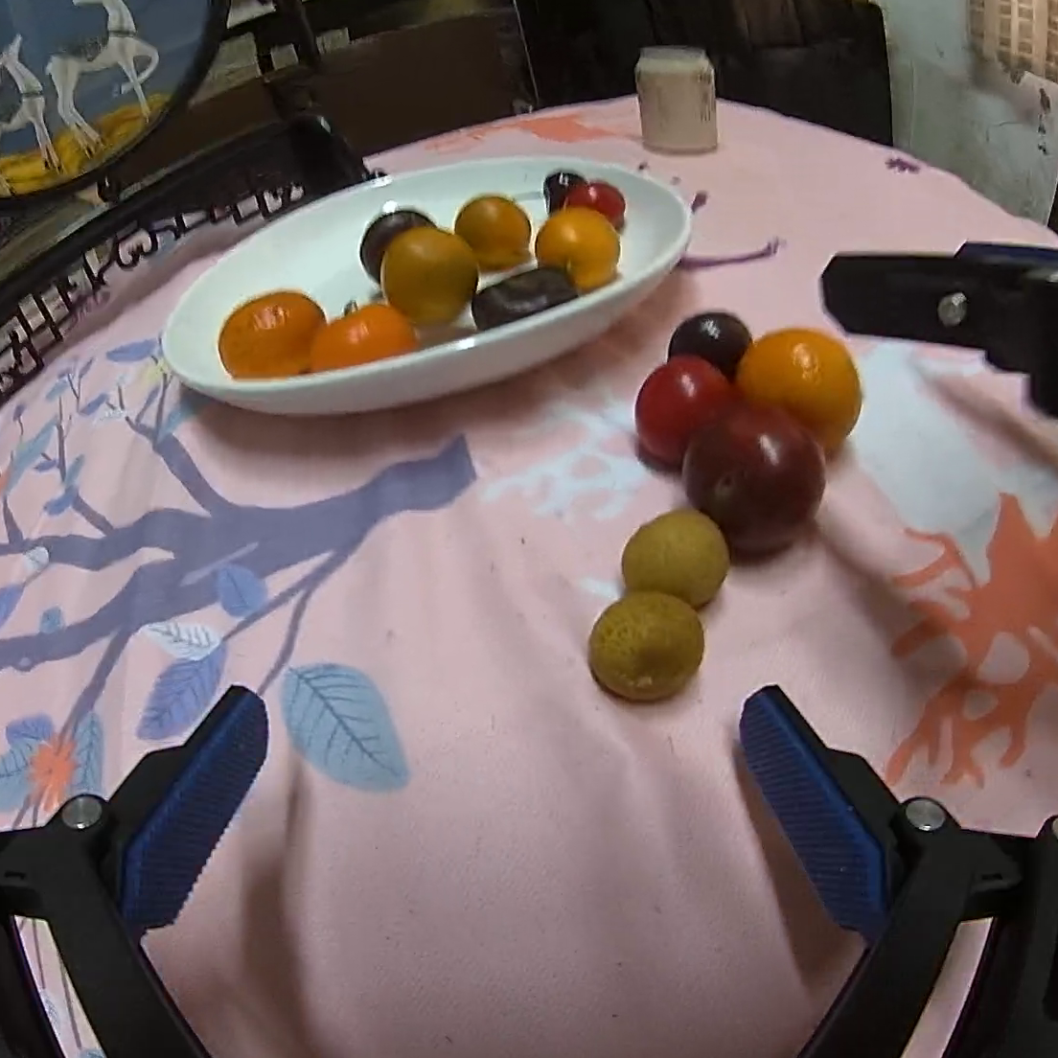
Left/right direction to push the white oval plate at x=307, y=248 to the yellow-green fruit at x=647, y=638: right.
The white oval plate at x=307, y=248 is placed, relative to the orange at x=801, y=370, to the left in this shot.
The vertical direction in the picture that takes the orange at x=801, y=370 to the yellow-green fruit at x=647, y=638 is down.
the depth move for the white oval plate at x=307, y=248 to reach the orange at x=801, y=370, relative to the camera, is closer
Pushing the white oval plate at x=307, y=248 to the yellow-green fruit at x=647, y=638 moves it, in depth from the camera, closer
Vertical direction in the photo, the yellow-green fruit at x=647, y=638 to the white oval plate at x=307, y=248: up.
